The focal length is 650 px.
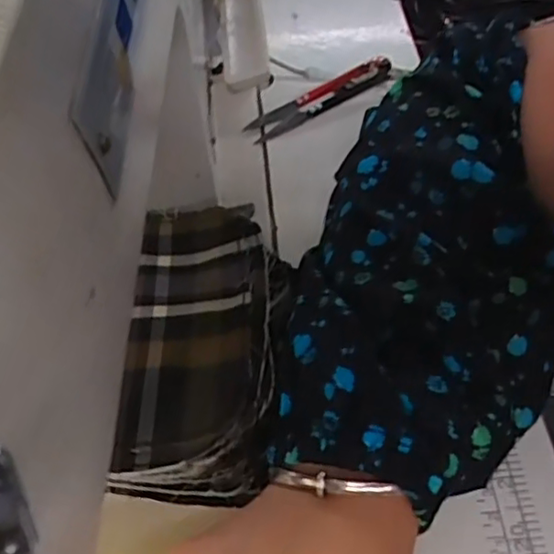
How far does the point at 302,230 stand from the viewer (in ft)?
1.19

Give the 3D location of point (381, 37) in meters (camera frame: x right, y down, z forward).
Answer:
(0.125, -0.288, 0.793)

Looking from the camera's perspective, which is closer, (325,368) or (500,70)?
(325,368)

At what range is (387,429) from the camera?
23.3cm

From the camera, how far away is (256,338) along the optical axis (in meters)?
0.29

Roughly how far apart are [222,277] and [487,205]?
12.3 cm

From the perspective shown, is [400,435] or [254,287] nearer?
[400,435]

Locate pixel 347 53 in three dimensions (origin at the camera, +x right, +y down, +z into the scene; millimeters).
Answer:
(89, -282, 832)

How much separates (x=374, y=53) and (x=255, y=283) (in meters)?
0.63

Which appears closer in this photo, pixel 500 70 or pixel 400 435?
pixel 400 435

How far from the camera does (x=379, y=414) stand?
0.24 metres

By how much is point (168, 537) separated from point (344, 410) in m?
0.10

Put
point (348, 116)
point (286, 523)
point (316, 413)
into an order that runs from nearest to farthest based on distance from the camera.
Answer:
point (286, 523) → point (316, 413) → point (348, 116)

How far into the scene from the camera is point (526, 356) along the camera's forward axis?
11.41 inches

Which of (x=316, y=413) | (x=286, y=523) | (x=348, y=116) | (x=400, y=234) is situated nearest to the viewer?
(x=286, y=523)

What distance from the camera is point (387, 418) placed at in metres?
0.23

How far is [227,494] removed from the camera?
27.4 cm

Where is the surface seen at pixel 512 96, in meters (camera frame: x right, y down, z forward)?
(0.106, -0.081, 0.296)

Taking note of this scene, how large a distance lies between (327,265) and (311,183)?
0.11 metres

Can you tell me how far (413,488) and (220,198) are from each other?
20.5 centimetres

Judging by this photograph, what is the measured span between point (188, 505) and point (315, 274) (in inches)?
4.46

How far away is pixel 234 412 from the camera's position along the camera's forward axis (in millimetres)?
261

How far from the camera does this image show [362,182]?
0.30 m
